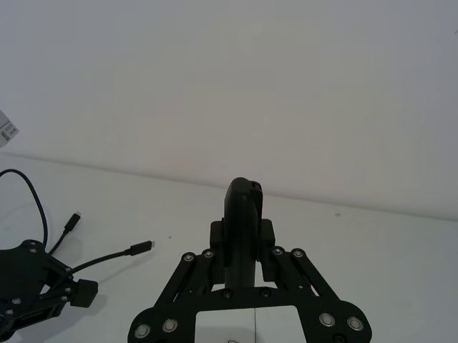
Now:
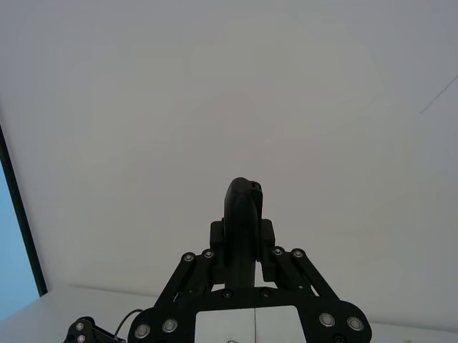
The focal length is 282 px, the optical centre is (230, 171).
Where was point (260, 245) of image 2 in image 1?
on the gripper
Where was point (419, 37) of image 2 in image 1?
out of view
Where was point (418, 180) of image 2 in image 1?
[390, 59]
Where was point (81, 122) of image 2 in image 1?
out of view
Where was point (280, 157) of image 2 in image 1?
[253, 14]
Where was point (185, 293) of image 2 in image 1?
on the gripper
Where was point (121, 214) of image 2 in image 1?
[64, 71]
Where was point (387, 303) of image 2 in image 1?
[330, 186]
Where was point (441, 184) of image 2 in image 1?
[410, 67]
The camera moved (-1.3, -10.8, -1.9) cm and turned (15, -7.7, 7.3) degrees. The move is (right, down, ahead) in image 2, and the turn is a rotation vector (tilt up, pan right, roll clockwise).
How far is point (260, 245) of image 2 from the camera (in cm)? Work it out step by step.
Match in image 1: it moves with the camera, so can't triangulate
Depth ~ 15.7 cm
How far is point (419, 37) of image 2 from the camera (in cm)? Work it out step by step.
Match in image 1: out of view, so can't triangulate
Depth ~ 39.9 cm
